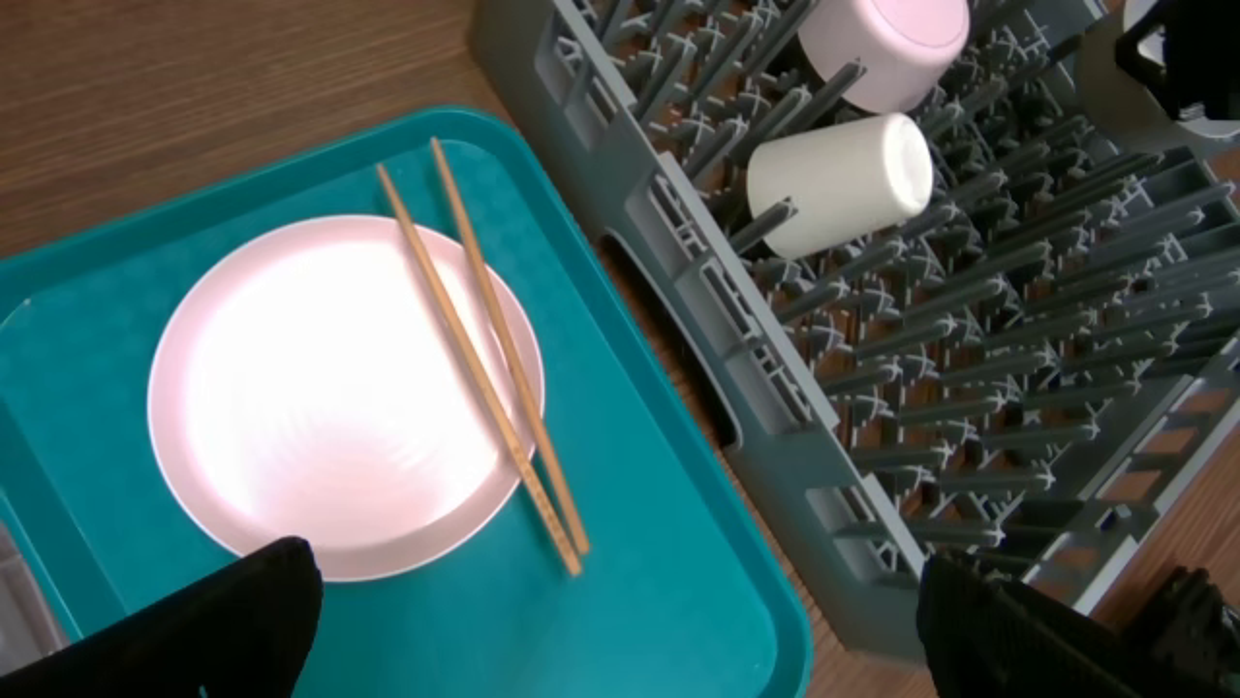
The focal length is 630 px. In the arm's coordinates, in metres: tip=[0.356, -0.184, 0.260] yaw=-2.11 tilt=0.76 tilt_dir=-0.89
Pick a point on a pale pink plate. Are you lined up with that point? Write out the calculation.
Pale pink plate: at (324, 443)
Spot straight below the gripper: (468, 528)
Error right in the picture: about -0.074 m
Error up in the picture: about 0.041 m
Picture right, in the arm's axes = (cos(yaw), sin(yaw)) = (cos(-2.11), sin(-2.11)) = (-0.513, -0.858)
Picture up, in the arm's axes = (-sin(yaw), cos(yaw)) = (0.858, -0.513)
Move = error right * picture right + error up * picture up = -0.074 * (-0.513, -0.858) + 0.041 * (0.858, -0.513) = (0.073, 0.042) m
Target = tip + move = (0.356, -0.184) + (0.073, 0.042) = (0.429, -0.142) m
Length of the move = sqrt(0.073^2 + 0.042^2) = 0.084 m
Lined up (within 0.02 m)? 0.084 >= 0.02, so no
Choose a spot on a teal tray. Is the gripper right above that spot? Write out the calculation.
Teal tray: at (679, 619)
Spot straight below the gripper: (468, 528)
Error right in the picture: about 0.125 m
Error up in the picture: about -0.051 m
Picture right, in the arm's axes = (cos(yaw), sin(yaw)) = (cos(-2.11), sin(-2.11)) = (-0.513, -0.858)
Picture up, in the arm's axes = (-sin(yaw), cos(yaw)) = (0.858, -0.513)
Move = error right * picture right + error up * picture up = 0.125 * (-0.513, -0.858) + (-0.051) * (0.858, -0.513) = (-0.108, -0.081) m
Target = tip + move = (0.356, -0.184) + (-0.108, -0.081) = (0.248, -0.265) m
Length of the move = sqrt((-0.108)^2 + (-0.081)^2) = 0.135 m
Lined up (within 0.02 m)? 0.135 >= 0.02, so no
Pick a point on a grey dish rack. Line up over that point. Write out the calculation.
Grey dish rack: at (971, 369)
Spot straight below the gripper: (468, 528)
Error right in the picture: about 0.330 m
Error up in the picture: about 0.107 m
Picture right, in the arm's axes = (cos(yaw), sin(yaw)) = (cos(-2.11), sin(-2.11)) = (-0.513, -0.858)
Picture up, in the arm's axes = (-sin(yaw), cos(yaw)) = (0.858, -0.513)
Move = error right * picture right + error up * picture up = 0.330 * (-0.513, -0.858) + 0.107 * (0.858, -0.513) = (-0.077, -0.338) m
Target = tip + move = (0.356, -0.184) + (-0.077, -0.338) = (0.279, -0.522) m
Length of the move = sqrt((-0.077)^2 + (-0.338)^2) = 0.347 m
Lined up before the move (within 0.02 m)? 0.347 >= 0.02, so no
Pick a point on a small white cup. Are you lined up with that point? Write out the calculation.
Small white cup: at (849, 167)
Spot straight below the gripper: (468, 528)
Error right in the picture: about 0.179 m
Error up in the picture: about 0.190 m
Picture right, in the arm's axes = (cos(yaw), sin(yaw)) = (cos(-2.11), sin(-2.11)) = (-0.513, -0.858)
Picture up, in the arm's axes = (-sin(yaw), cos(yaw)) = (0.858, -0.513)
Move = error right * picture right + error up * picture up = 0.179 * (-0.513, -0.858) + 0.190 * (0.858, -0.513) = (0.071, -0.251) m
Target = tip + move = (0.356, -0.184) + (0.071, -0.251) = (0.427, -0.435) m
Length of the move = sqrt(0.071^2 + (-0.251)^2) = 0.261 m
Lined up (within 0.02 m)? 0.261 >= 0.02, so no
